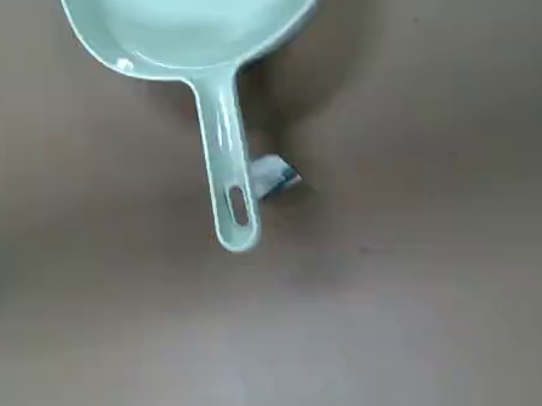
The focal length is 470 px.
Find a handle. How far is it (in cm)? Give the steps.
Location: (237, 226)
Endpoints: (211, 72), (240, 251)
Apparent size = sqrt((240 - 211)^2 + (251 - 72)^2) = 181 px
Real size ≈ 12.6 cm
Distance = focal length * real size / apparent size = 470 * 12.6 / 181 = 32.7 cm
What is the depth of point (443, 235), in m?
0.373
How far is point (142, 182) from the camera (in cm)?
42.6
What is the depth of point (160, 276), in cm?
44.3
